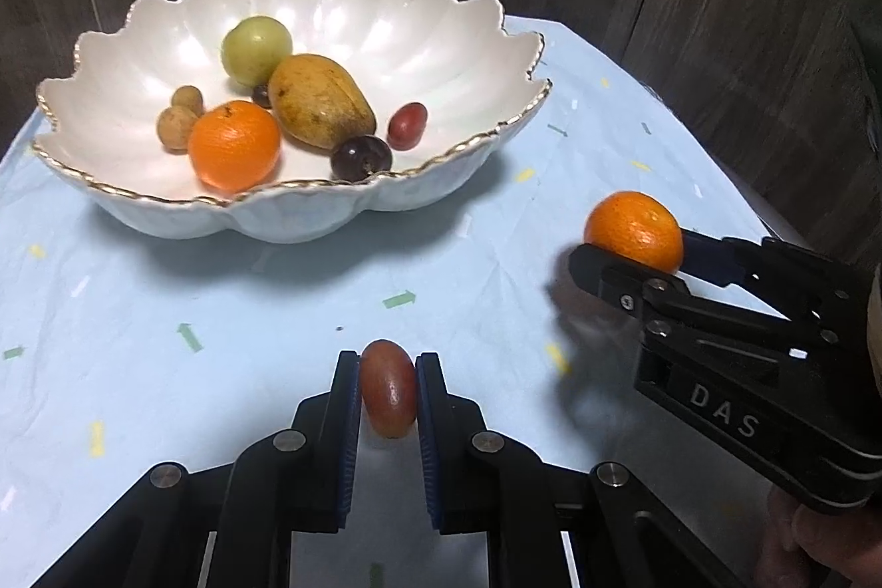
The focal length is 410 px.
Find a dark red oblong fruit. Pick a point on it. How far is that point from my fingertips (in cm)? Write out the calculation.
Where the fingertips would meet: pixel (387, 366), depth ≈ 13.1 cm
Dark red oblong fruit: pixel (386, 371), depth ≈ 11.4 cm
Forward = object depth - fingertip depth = 11.4 - 13.1 = -1.7 cm
Right of the fingertips ≈ 0.0 cm
Down from the fingertips ≈ -0.3 cm
Straight-line distance = √(forward² + right² + down²) = √((-1.7)² + 0.0² + (-0.3)²) = 1.7 cm
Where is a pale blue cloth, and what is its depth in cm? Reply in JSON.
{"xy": [91, 302], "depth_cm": 15.4}
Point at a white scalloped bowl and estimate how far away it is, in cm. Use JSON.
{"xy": [405, 40], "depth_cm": 27.3}
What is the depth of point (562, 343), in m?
0.162
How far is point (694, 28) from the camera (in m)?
0.287
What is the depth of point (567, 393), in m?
0.148
